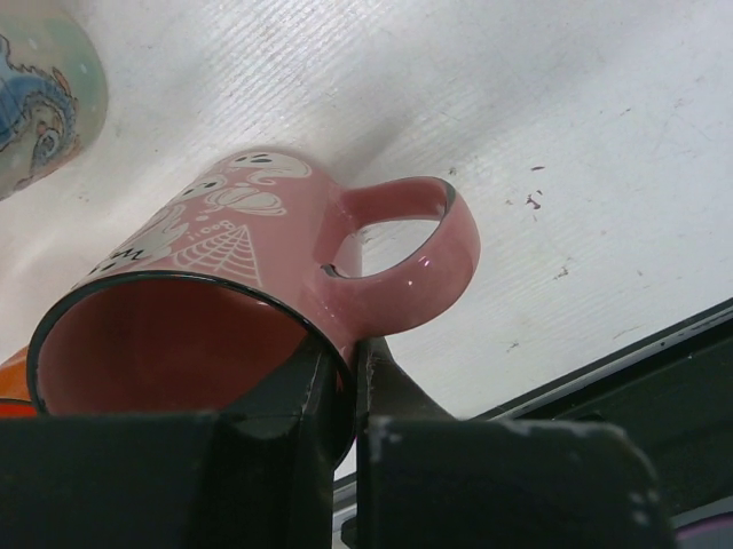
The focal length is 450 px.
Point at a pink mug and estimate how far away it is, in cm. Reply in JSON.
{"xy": [245, 268], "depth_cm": 10.6}
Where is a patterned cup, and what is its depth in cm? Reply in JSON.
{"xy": [52, 77], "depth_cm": 15.4}
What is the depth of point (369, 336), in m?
0.117
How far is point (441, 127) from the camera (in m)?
0.197
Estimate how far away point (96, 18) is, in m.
0.178
